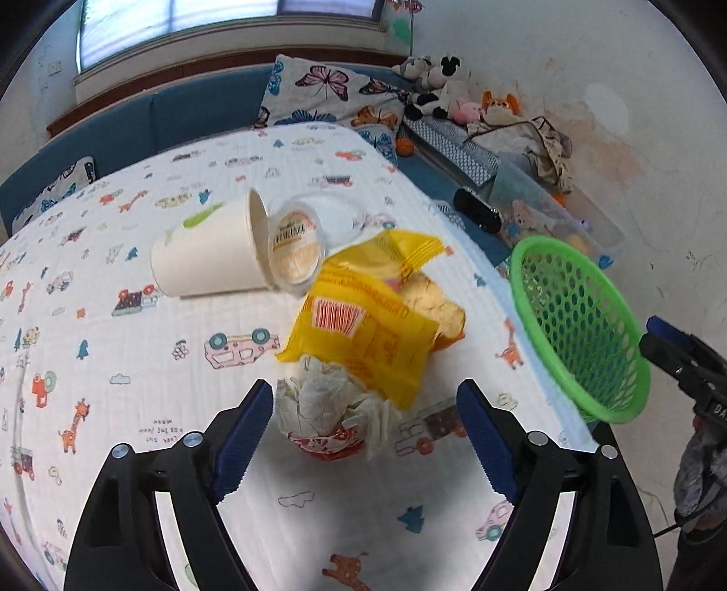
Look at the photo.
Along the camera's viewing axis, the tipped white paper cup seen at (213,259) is 0.157 metres out.
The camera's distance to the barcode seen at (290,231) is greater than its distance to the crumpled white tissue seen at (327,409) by 0.073 metres.
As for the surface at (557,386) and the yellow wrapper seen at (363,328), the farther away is the surface at (557,386).
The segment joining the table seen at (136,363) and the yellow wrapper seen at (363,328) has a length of 0.170 metres.
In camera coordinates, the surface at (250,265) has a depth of 0.162 metres.
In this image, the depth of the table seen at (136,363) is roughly 0.153 metres.
